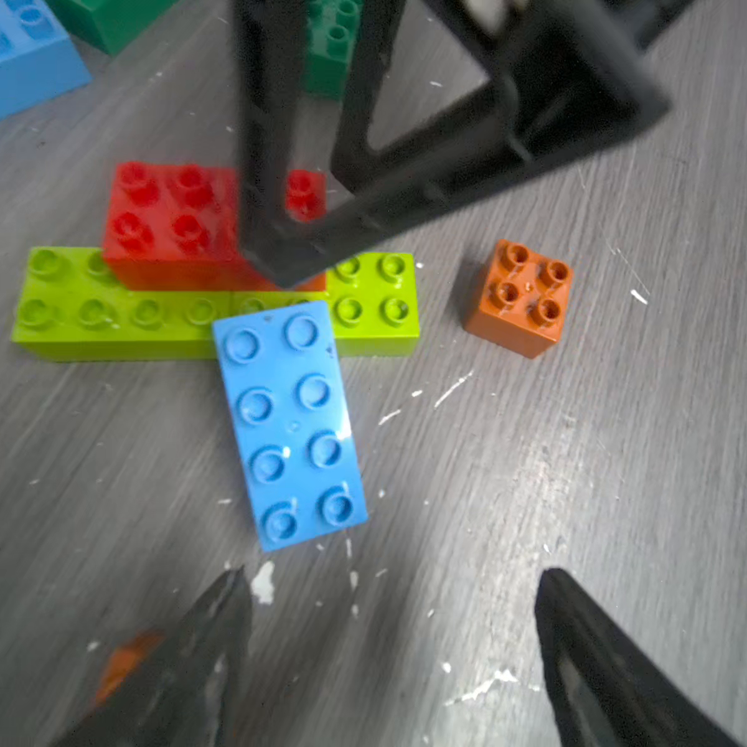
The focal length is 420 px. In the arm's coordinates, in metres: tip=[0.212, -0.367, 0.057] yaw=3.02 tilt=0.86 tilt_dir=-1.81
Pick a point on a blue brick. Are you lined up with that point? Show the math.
Blue brick: at (277, 348)
Spot straight below the gripper: (368, 577)
Gap right in the image ≈ -0.029 m
Gap up in the image ≈ 0.058 m
Image right, in the arm's axes = (cos(yaw), sin(yaw)) = (cos(3.02), sin(3.02)) = (-0.993, 0.121)
Image up, in the arm's axes = (-sin(yaw), cos(yaw)) = (-0.121, -0.993)
Move = gap right × image right + gap up × image up = -0.029 × (-0.993, 0.121) + 0.058 × (-0.121, -0.993) = (0.022, -0.061) m
New position = tip + move = (0.212, -0.367) + (0.022, -0.061) = (0.234, -0.428) m
Length of the move = √(0.022² + (-0.061)²) = 0.065 m
Lined up (within 0.02 m)? 0.065 ≥ 0.02, so no
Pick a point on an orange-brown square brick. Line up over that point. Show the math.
Orange-brown square brick: at (518, 315)
Spot straight below the gripper: (368, 577)
Gap right in the image ≈ 0.053 m
Gap up in the image ≈ 0.083 m
Image right, in the arm's axes = (cos(yaw), sin(yaw)) = (cos(3.02), sin(3.02)) = (-0.993, 0.121)
Image up, in the arm's axes = (-sin(yaw), cos(yaw)) = (-0.121, -0.993)
Move = gap right × image right + gap up × image up = 0.053 × (-0.993, 0.121) + 0.083 × (-0.121, -0.993) = (-0.063, -0.076) m
New position = tip + move = (0.212, -0.367) + (-0.063, -0.076) = (0.149, -0.443) m
Length of the move = √((-0.063)² + (-0.076)²) = 0.099 m
Already lined up (within 0.02 m)? 0.099 ≥ 0.02, so no
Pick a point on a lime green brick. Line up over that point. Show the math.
Lime green brick: at (81, 320)
Spot straight below the gripper: (368, 577)
Gap right in the image ≈ -0.090 m
Gap up in the image ≈ 0.070 m
Image right, in the arm's axes = (cos(yaw), sin(yaw)) = (cos(3.02), sin(3.02)) = (-0.993, 0.121)
Image up, in the arm's axes = (-sin(yaw), cos(yaw)) = (-0.121, -0.993)
Move = gap right × image right + gap up × image up = -0.090 × (-0.993, 0.121) + 0.070 × (-0.121, -0.993) = (0.081, -0.080) m
New position = tip + move = (0.212, -0.367) + (0.081, -0.080) = (0.293, -0.447) m
Length of the move = √(0.081² + (-0.080)²) = 0.114 m
Already lined up (within 0.02 m)? 0.114 ≥ 0.02, so no
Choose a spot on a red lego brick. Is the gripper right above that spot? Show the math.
Red lego brick: at (173, 206)
Spot straight below the gripper: (368, 577)
Gap right in the image ≈ -0.062 m
Gap up in the image ≈ 0.097 m
Image right, in the arm's axes = (cos(yaw), sin(yaw)) = (cos(3.02), sin(3.02)) = (-0.993, 0.121)
Image up, in the arm's axes = (-sin(yaw), cos(yaw)) = (-0.121, -0.993)
Move = gap right × image right + gap up × image up = -0.062 × (-0.993, 0.121) + 0.097 × (-0.121, -0.993) = (0.050, -0.104) m
New position = tip + move = (0.212, -0.367) + (0.050, -0.104) = (0.262, -0.471) m
Length of the move = √(0.050² + (-0.104)²) = 0.115 m
Lined up (within 0.02 m)? 0.115 ≥ 0.02, so no
